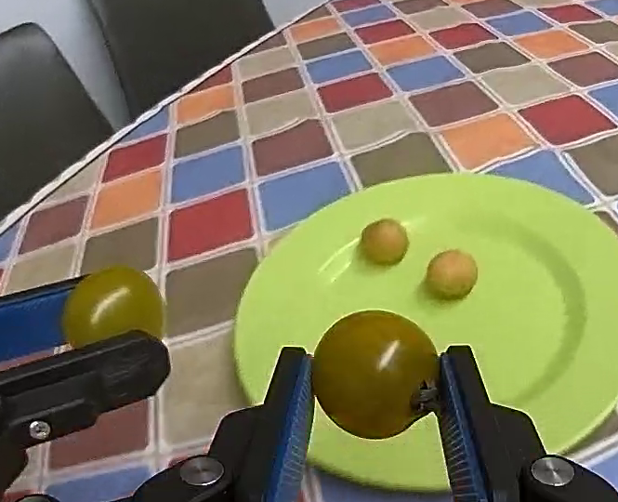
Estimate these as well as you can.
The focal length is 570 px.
- range pixel (207, 248) to pixel (340, 407) (meters): 0.305
- pixel (28, 155) depth estimate (meters): 0.840
- pixel (472, 192) z distance from camera (meters): 0.358
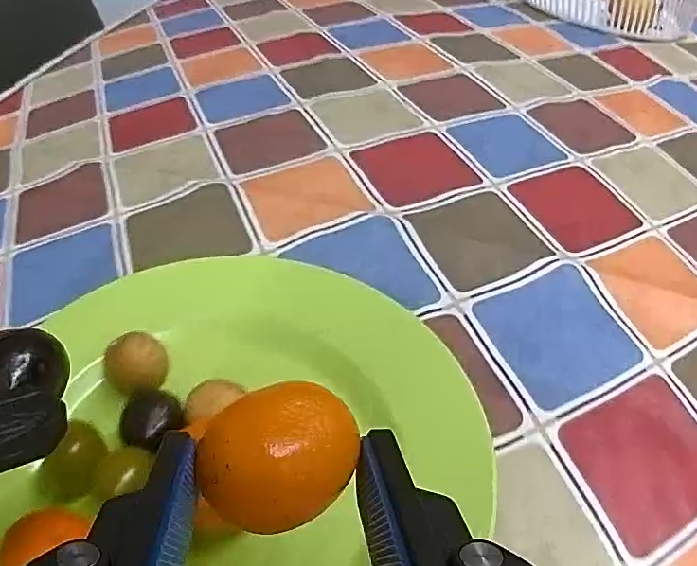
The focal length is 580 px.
- range pixel (576, 189) to pixel (90, 130) (meters): 0.368
- pixel (117, 475) depth estimate (meters): 0.189
- pixel (431, 376) z distance from camera (meters): 0.232
